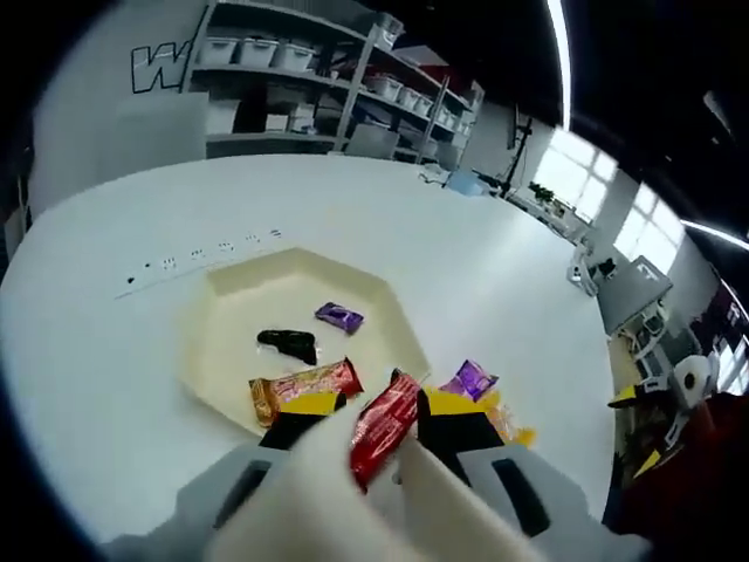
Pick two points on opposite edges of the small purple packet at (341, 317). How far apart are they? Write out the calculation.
Actual span ≈ 4.3 cm
Edges: (321, 307), (359, 327)
Span in pixels = √((359 − 321)² + (327 − 307)²) = 43 px
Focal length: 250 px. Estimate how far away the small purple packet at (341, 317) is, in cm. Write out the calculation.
Depth = focal length × actual span / span in pixels = 250 × 4.3 / 43 = 25.0 cm
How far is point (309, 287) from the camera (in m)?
0.26
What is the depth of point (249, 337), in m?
0.19
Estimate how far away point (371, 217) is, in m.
0.49
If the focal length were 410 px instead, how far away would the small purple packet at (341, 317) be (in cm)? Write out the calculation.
Depth = focal length × actual span / span in pixels = 410 × 4.3 / 43 = 41.0 cm
